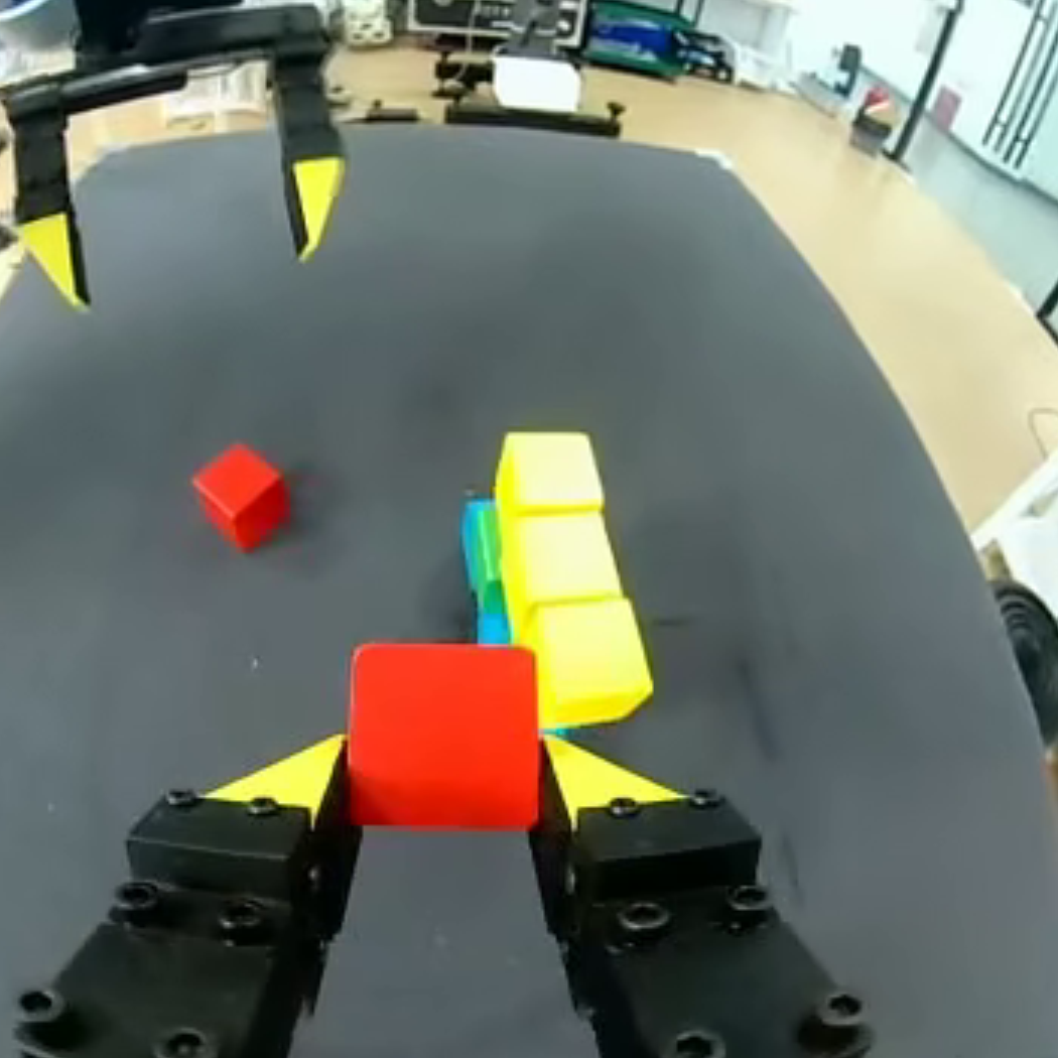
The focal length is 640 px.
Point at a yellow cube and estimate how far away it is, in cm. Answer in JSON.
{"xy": [590, 669], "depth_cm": 17.4}
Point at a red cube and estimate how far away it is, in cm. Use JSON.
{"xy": [243, 491], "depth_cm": 26.9}
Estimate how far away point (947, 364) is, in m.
1.769
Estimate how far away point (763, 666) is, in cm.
27.6
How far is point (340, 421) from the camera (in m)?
0.332
